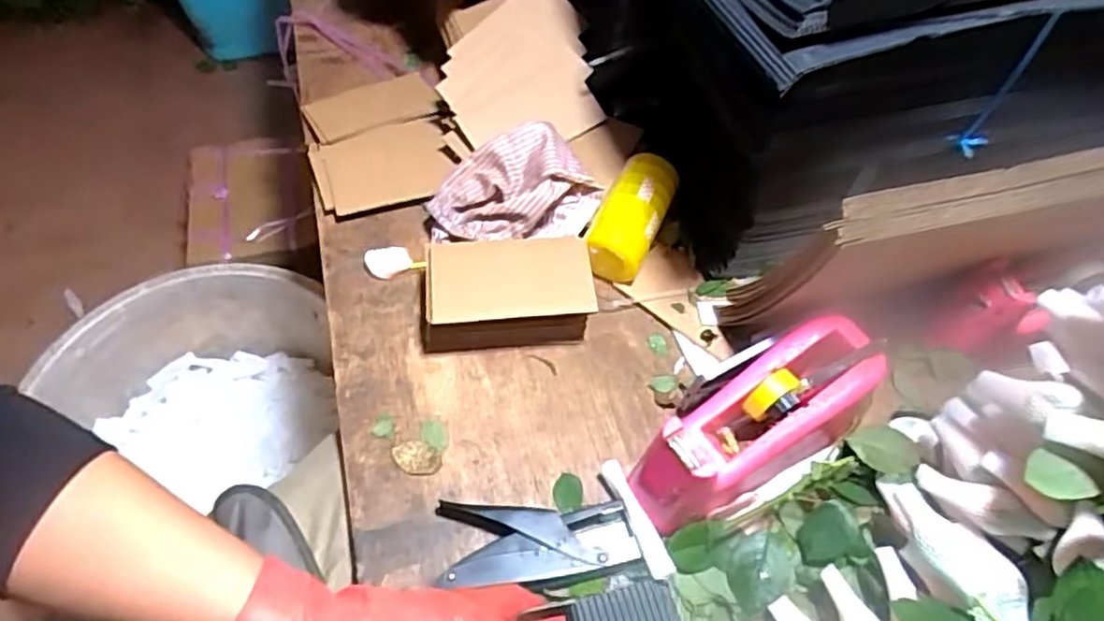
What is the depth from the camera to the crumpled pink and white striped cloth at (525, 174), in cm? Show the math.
Opposite edges: (427, 202), (603, 193)
Physical size across the line of sight ≈ 16.8 cm
Size in the image = √((603 − 427)² + (202 − 193)²) = 176 px
Focal length ≈ 690 px
Depth = focal length × physical size / size in the image = 690 × 16.8 / 176 = 65.9 cm
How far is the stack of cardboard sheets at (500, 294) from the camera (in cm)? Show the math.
Opposite edges: (423, 298), (595, 289)
Physical size across the line of sight ≈ 15.6 cm
Size in the image = √((595 − 423)² + (298 − 289)²) = 172 px
Depth = focal length × physical size / size in the image = 690 × 15.6 / 172 = 62.6 cm
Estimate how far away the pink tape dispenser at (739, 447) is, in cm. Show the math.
Opposite edges: (637, 499), (885, 354)
Physical size across the line of sight ≈ 21.9 cm
Size in the image = √((885 − 637)² + (499 − 354)²) = 287 px
Depth = focal length × physical size / size in the image = 690 × 21.9 / 287 = 52.7 cm
